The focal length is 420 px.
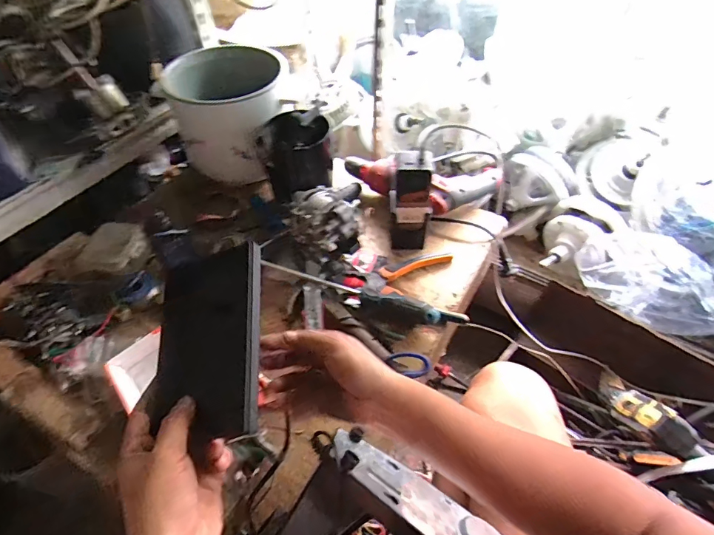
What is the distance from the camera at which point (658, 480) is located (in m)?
0.608

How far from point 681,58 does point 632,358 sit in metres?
0.536

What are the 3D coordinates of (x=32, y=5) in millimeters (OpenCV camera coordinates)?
(-616, -498, 795)

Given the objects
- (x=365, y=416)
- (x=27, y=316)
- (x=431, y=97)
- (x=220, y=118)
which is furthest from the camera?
(x=431, y=97)

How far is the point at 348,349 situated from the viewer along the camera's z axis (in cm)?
37.6

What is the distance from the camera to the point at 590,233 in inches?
29.02

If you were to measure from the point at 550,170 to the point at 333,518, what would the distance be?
28.63 inches

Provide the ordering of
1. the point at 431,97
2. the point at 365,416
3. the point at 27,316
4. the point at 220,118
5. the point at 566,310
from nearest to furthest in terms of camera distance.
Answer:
1. the point at 365,416
2. the point at 27,316
3. the point at 220,118
4. the point at 566,310
5. the point at 431,97

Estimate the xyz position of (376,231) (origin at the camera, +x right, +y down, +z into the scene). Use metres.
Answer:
(0.033, -0.062, 0.723)

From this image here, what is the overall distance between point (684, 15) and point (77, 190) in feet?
3.489

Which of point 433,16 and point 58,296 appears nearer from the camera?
point 58,296

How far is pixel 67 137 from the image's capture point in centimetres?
72.8

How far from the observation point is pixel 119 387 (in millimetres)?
509

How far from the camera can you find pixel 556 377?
0.786 meters

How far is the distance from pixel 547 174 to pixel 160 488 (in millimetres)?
818

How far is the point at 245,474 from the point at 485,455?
0.238 m

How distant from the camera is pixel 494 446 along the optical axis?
0.343 metres

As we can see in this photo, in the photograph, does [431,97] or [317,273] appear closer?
[317,273]

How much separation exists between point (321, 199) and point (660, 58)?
0.698 m

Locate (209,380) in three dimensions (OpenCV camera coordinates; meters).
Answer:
(-0.120, 0.092, 0.341)

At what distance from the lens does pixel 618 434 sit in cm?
71.3

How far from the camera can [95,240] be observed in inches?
25.38
